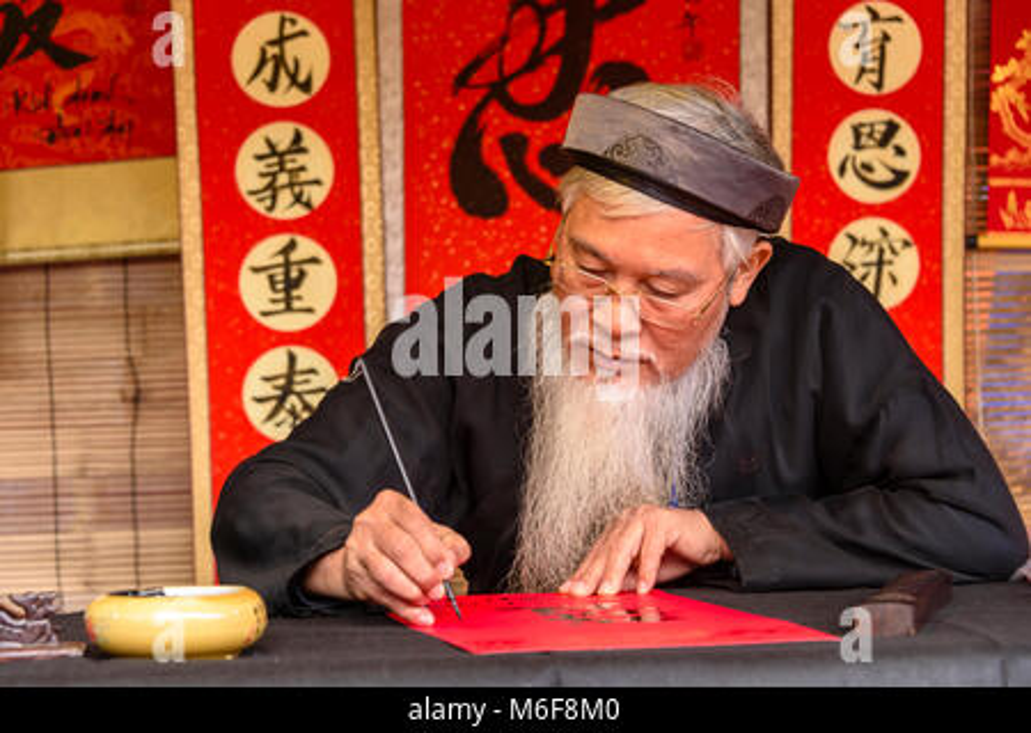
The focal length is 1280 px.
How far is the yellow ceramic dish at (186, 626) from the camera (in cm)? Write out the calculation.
Endpoints: (84, 625), (267, 620)
Physical size ≈ 18.8 cm
Size in pixels = √((267 − 84)² + (625 − 620)²) = 183 px
Depth = focal length × physical size / size in pixels = 1280 × 18.8 / 183 = 131.5 cm
